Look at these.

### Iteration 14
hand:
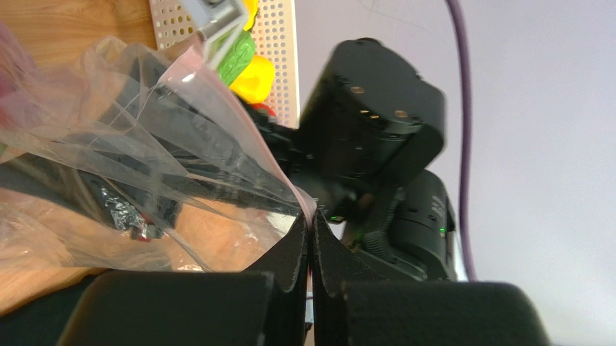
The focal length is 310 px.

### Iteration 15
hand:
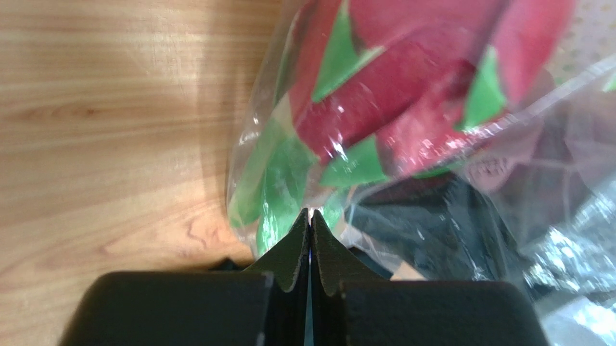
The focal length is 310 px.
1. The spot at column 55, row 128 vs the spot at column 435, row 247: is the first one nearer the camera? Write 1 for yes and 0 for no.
1
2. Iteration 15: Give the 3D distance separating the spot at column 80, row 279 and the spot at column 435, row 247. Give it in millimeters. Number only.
174
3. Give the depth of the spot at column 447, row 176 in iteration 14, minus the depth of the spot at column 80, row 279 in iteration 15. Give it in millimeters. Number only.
495
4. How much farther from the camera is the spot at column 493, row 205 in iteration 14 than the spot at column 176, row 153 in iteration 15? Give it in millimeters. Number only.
494
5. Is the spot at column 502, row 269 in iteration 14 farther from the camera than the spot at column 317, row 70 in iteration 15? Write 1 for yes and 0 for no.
1
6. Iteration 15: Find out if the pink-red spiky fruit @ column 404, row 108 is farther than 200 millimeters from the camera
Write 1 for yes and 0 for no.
0
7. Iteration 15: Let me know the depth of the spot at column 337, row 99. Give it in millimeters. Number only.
123
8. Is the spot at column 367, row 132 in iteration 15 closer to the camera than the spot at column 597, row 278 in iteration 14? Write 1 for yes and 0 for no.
1
